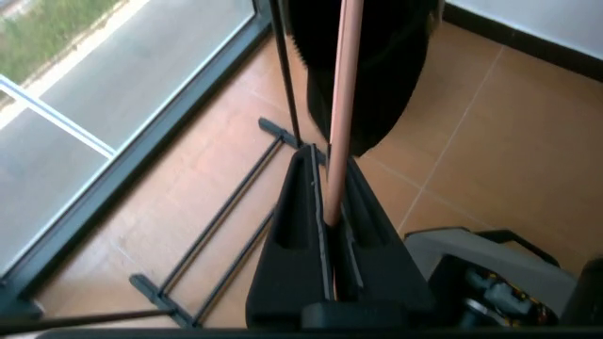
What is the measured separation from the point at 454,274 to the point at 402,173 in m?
0.46

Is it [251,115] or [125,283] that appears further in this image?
[251,115]

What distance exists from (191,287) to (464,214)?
100.3 cm

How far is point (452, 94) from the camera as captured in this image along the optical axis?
1.31m

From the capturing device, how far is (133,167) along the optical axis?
1.20 m

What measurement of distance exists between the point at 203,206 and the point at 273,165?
0.31m

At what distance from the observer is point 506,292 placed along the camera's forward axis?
2.709 feet

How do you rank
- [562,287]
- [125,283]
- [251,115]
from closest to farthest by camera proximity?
[562,287] < [125,283] < [251,115]

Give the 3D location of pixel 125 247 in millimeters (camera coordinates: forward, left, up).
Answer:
(1127, 642, -287)

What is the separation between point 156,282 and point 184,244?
153 millimetres

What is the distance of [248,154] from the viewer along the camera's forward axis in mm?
1235

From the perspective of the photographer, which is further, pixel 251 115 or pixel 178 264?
pixel 251 115

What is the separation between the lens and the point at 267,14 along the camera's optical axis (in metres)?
1.42

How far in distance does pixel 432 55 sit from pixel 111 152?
1.44 m

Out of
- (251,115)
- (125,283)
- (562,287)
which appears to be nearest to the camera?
(562,287)

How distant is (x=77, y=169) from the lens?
110.7cm

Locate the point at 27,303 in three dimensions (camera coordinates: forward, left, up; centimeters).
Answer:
(104.2, 93.0, -46.0)

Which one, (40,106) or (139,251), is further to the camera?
(139,251)

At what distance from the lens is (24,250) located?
108.5 centimetres

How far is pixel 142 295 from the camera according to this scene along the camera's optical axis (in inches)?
41.50

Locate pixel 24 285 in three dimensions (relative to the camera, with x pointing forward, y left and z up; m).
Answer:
(1.047, 0.947, -0.401)

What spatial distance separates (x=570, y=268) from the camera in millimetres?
1017

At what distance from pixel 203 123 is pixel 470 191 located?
1.09 meters
